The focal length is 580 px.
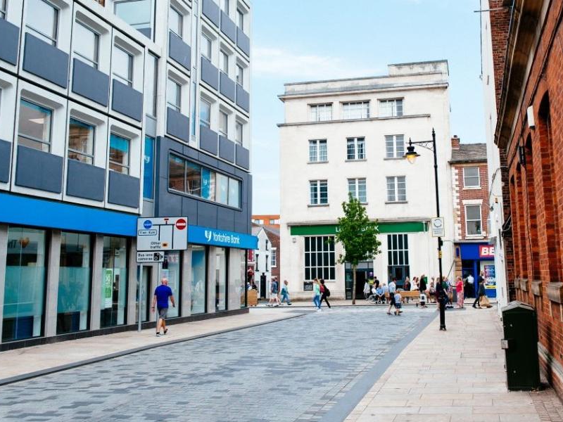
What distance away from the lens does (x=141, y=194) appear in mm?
19603

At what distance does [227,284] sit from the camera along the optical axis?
85.4 feet

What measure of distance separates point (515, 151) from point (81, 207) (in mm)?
11469

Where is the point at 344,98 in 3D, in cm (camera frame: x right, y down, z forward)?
(483, -864, 4432)

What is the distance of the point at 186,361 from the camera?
11791 mm

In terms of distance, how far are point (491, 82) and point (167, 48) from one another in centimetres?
1143

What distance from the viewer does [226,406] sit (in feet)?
24.6

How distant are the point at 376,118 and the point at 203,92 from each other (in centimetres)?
2135

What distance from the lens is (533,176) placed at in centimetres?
968

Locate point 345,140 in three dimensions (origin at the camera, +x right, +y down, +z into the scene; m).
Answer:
(4.84, -5.30, 43.38)

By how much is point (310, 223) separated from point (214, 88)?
19004mm

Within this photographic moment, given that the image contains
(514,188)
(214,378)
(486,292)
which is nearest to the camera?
(214,378)

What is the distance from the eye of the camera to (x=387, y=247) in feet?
134

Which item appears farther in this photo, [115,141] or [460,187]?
[460,187]

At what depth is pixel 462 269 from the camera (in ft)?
129

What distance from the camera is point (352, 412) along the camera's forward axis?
682 centimetres

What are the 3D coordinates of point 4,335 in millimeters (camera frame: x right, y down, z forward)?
(-6441, 2919, 14163)

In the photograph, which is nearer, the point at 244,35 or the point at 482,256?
the point at 244,35

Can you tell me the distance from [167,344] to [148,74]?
9.90m

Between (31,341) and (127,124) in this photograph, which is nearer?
(31,341)

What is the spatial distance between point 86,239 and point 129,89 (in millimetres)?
5200

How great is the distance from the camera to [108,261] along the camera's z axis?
18.1 metres

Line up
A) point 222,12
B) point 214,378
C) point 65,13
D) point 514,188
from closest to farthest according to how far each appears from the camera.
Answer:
point 214,378
point 514,188
point 65,13
point 222,12
